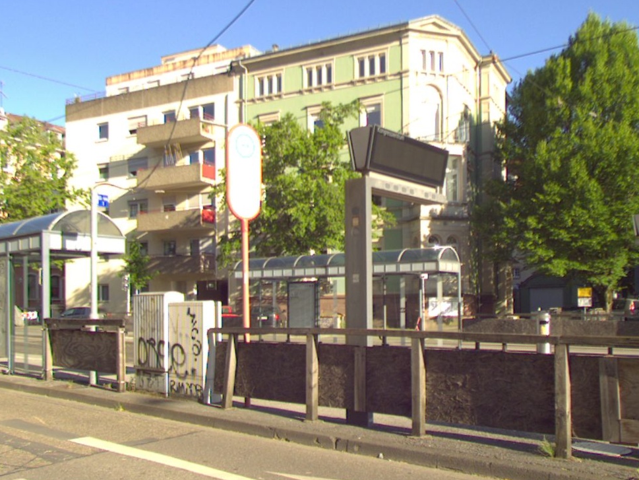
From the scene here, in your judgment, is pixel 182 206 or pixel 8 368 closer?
pixel 8 368

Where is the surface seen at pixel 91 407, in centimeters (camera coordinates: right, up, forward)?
(-321, -229, 911)

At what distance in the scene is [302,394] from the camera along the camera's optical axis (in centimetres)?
737

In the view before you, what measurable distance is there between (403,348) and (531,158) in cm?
2608

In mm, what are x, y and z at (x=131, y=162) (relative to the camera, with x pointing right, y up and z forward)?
(-12809, 5067, 45348)

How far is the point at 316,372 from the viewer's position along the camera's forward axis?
7.26 metres

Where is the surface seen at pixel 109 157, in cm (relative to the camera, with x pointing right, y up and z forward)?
(-1457, 552, 4620)

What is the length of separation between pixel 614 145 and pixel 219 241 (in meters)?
23.1

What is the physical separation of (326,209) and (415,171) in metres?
22.3

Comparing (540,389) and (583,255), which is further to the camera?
(583,255)

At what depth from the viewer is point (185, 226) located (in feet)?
134

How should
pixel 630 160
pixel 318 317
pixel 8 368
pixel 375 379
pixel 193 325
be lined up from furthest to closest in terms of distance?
pixel 630 160, pixel 318 317, pixel 8 368, pixel 193 325, pixel 375 379

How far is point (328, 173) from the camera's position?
34.5 meters

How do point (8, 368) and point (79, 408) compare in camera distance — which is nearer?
point (79, 408)

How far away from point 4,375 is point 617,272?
2748 cm

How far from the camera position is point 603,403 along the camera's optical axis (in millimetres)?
5280

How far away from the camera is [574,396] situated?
17.7 ft

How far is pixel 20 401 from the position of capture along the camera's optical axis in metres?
9.80

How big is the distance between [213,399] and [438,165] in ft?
13.6

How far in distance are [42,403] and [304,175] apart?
975 inches

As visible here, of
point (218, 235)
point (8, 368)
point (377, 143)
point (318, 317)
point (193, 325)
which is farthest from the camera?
point (218, 235)

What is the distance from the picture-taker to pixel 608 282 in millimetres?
33632

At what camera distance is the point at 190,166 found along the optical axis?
4114 centimetres
